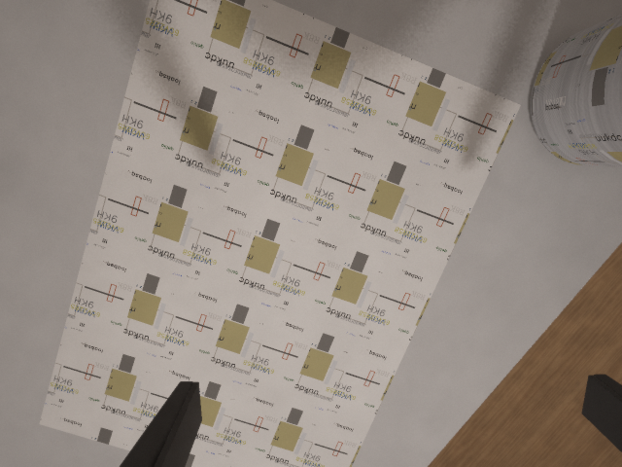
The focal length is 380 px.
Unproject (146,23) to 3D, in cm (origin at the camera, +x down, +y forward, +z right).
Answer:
(-11.2, 20.2, -8.8)

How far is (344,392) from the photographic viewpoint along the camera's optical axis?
25.2cm

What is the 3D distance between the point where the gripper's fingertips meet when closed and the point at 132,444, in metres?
0.230

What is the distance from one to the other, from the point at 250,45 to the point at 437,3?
10.3cm

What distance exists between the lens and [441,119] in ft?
0.708

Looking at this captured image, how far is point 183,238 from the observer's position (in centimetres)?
22.8

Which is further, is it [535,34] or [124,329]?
[124,329]

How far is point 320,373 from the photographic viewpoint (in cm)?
24.9

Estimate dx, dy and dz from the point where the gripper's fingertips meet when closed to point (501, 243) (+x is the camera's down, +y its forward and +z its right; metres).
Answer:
(-0.040, 0.125, 0.093)

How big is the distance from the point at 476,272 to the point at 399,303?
0.051 meters

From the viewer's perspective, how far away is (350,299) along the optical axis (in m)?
0.238

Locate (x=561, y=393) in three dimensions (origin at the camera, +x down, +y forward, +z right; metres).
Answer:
(0.489, 1.156, 0.766)

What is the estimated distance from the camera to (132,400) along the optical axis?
25.0cm

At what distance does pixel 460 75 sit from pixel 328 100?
75 mm

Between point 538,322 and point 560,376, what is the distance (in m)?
1.147

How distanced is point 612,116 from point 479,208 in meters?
0.081

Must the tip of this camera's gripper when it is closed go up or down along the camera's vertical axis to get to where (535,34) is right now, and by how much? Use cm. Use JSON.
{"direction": "up", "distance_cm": 15.6}

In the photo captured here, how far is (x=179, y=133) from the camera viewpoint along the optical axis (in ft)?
0.704

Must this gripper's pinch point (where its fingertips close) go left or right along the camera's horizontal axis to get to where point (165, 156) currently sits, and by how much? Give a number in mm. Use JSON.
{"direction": "left", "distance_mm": 107}

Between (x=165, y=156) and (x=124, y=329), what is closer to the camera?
(x=165, y=156)

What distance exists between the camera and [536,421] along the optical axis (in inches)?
46.30

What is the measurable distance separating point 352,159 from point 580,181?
0.137 m

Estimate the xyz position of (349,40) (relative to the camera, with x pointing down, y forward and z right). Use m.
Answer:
(-0.105, 0.206, 0.021)

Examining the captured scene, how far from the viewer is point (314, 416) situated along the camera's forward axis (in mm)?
256

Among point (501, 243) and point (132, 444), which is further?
point (132, 444)
